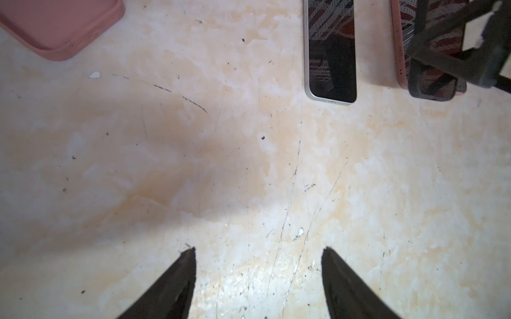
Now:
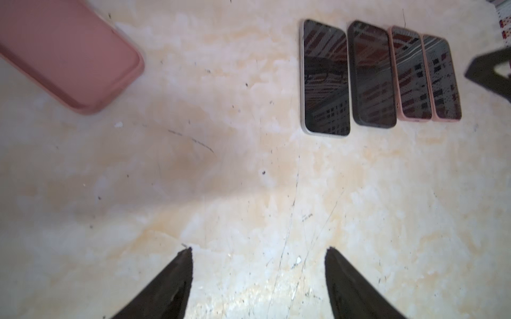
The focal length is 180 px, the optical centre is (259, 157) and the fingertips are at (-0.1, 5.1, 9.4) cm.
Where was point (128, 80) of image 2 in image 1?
[104, 23]
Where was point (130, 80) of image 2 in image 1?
[107, 24]
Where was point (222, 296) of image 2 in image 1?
[219, 269]
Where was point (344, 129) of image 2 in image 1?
[349, 96]
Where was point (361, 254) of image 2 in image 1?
[365, 226]
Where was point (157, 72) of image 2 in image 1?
[140, 18]
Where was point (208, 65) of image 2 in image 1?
[199, 15]
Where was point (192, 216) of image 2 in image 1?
[183, 182]
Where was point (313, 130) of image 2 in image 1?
[318, 94]
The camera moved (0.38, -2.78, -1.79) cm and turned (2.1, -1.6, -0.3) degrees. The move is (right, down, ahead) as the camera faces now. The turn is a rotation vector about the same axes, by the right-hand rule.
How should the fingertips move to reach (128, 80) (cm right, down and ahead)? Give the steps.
Match in image 1: (104, 23)
Lens distortion: small
Corrected for the turn = (104, 23) rotated by (-2.1, 1.6, 0.3) degrees = (117, 35)
Disparity in y = 35 - 80 = -45 px
Pixels from centre = 35 - 157 = -122 px
Depth = (focal length * move down - pixels from centre * move ahead) / disparity = (180 * (-2.78) - (-122) * (-1.79)) / (-45) = (-500.4 - 218.38) / (-45) = -718.78 / (-45) = 16.0 cm
Right of the camera ≈ -11.6 cm
Down from the camera ≈ -6.5 cm
From the fingertips = (right, down, depth) - fingertips = (-11.6, -6.5, 16.0) - (-0.1, 5.1, 9.4) = (-11.5, -11.6, 6.6) cm
Between the fingers? no
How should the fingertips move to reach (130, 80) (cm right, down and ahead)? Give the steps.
Match in image 1: (107, 24)
Lens distortion: small
Corrected for the turn = (107, 24) rotated by (-2.1, 1.6, 0.3) degrees = (120, 36)
Disparity in y = 36 - 80 = -44 px
Pixels from centre = 36 - 157 = -121 px
Depth = (focal length * move down - pixels from centre * move ahead) / disparity = (180 * (-2.78) - (-121) * (-1.79)) / (-44) = (-500.4 - 216.59) / (-44) = -716.99 / (-44) = 16.3 cm
Right of the camera ≈ -11.7 cm
Down from the camera ≈ -6.5 cm
From the fingertips = (right, down, depth) - fingertips = (-11.7, -6.5, 16.3) - (-0.1, 5.1, 9.4) = (-11.6, -11.6, 6.9) cm
Between the fingers? no
